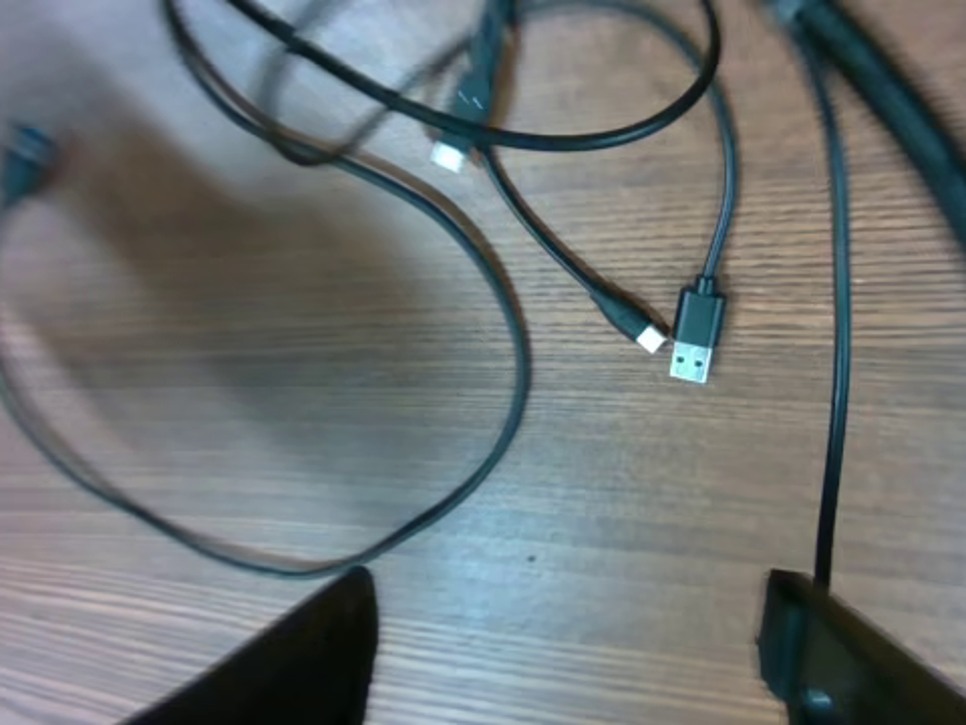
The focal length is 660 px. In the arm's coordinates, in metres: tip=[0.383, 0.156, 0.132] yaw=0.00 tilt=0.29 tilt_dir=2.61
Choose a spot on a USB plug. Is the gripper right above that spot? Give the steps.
USB plug: pixel (699, 319)
Going straight down, the gripper lands at: (679, 356)
Error right in the image ≈ 0.006 m
Error up in the image ≈ 0.013 m
Image right, in the arm's axes = (cos(yaw), sin(yaw)) = (cos(0.00), sin(0.00)) = (1.000, 0.000)
Image up, in the arm's axes = (-sin(yaw), cos(yaw)) = (0.000, 1.000)
Move = error right × image right + error up × image up = 0.006 × (1.000, 0.000) + 0.013 × (0.000, 1.000) = (0.006, 0.013) m
Goal = tip + move = (0.383, 0.156) + (0.006, 0.013) = (0.389, 0.169) m
Distance to move = √(0.006² + 0.013²) = 0.014 m
Lined up (within 0.02 m)? 0.014 < 0.02, so yes
